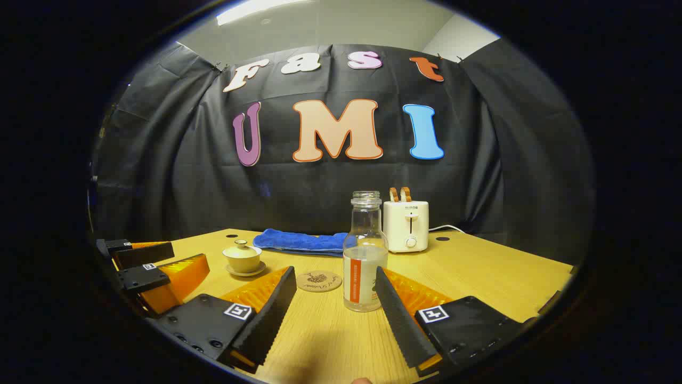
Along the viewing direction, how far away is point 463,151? 25in, roughly.
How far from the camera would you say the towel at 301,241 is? About 20in from the camera.
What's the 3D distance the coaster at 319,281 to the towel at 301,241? Close to 9in.
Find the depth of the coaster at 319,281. Close to 12in.
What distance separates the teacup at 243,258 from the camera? 11in from the camera.
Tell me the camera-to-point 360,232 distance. Approximately 8in.
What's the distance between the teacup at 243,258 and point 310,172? 19in or so.
